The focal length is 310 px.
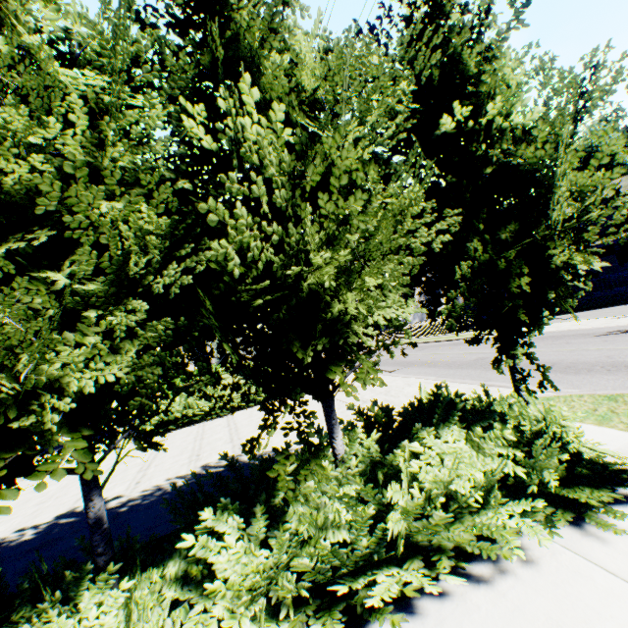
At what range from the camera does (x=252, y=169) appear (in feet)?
10.8

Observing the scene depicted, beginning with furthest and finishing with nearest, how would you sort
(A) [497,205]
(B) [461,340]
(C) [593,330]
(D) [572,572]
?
(B) [461,340] → (C) [593,330] → (A) [497,205] → (D) [572,572]

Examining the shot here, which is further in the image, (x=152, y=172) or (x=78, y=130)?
(x=152, y=172)

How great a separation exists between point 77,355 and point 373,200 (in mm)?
2967

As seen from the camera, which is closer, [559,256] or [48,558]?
[559,256]

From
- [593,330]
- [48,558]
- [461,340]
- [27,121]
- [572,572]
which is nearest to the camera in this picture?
[27,121]

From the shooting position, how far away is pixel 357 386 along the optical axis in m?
14.0

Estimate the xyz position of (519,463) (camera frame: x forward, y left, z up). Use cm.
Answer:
(382, -250, -182)

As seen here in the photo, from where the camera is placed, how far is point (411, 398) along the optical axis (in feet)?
32.2

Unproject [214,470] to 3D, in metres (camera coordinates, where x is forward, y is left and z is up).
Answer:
(7.80, 2.48, -3.89)

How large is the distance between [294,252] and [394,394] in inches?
371

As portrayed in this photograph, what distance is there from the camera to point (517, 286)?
412cm

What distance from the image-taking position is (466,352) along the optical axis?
16.4 metres

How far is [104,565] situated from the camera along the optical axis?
2912 mm

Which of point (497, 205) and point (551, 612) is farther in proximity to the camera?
point (497, 205)

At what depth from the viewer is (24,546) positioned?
612cm

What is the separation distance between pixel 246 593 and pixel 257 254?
2944 mm

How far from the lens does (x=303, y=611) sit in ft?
9.23

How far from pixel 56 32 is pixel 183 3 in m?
1.30

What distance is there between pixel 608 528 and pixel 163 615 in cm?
426

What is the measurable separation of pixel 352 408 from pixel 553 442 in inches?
89.4

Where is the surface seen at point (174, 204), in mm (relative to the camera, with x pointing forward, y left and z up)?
(2529, 1126, 881)

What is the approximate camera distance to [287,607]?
2721mm
